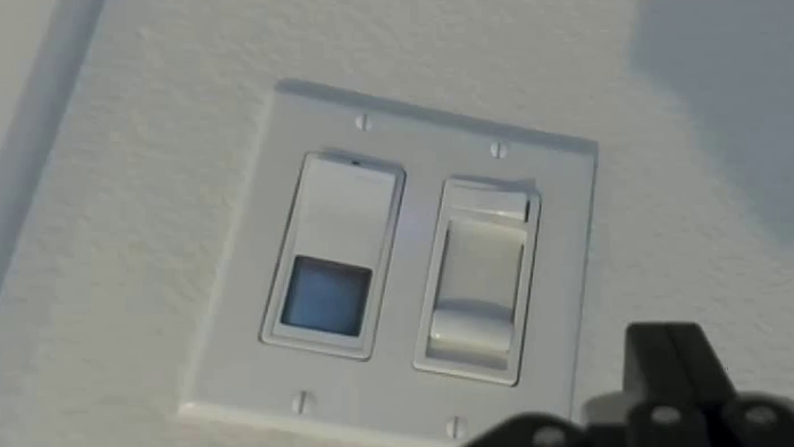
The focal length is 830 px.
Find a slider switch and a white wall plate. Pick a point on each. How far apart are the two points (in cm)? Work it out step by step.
Slider switch: pixel (481, 270), depth: about 27.0 cm
White wall plate: pixel (410, 251), depth: about 26.7 cm
Difference in the image plane: about 2.3 cm
Depth difference = 27.0 - 26.7 = 0.3 cm
Total distance = sqrt(difference in the image plane^2 + depth difference^2) = sqrt(2.3^2 + 0.3^2) = 2.3 cm
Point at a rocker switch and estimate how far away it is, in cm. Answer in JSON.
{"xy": [341, 207], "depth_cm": 26.9}
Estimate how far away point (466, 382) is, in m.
0.256
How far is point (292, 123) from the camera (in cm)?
27.9
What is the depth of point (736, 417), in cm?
12.7
